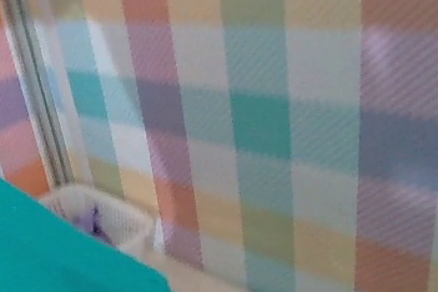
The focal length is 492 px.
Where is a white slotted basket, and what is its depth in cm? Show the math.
Location: (102, 210)
Opposite edges: (52, 190), (163, 245)
Span in the image = sqrt((163 - 52)^2 + (245 - 190)^2) = 124 px
Physical span: about 24.3 cm
Distance from the camera = focal length * physical span / span in the image = 492 * 24.3 / 124 = 96.4 cm
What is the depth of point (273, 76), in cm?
60.0
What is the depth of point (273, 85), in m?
0.605
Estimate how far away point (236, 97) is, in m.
0.652
